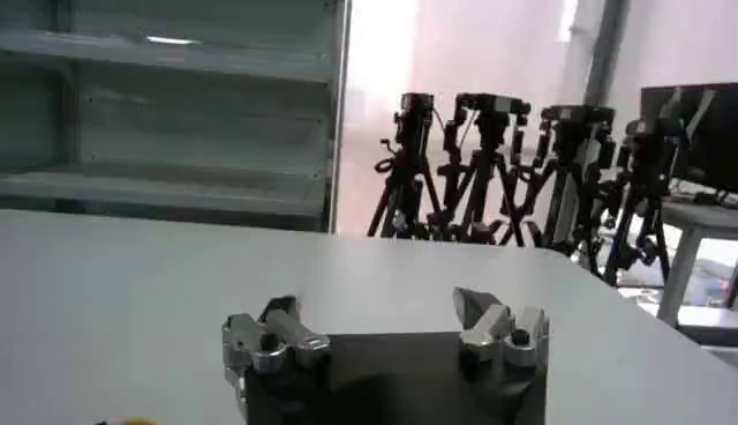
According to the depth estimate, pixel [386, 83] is 149 centimeters from the camera.
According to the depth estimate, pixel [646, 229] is 120 centimeters from the camera.
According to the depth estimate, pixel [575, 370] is 33 centimeters from the camera.
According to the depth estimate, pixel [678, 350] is 38 centimeters from the camera.
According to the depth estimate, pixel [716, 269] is 203 centimeters from the camera.
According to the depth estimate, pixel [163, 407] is 25 centimeters from the camera.
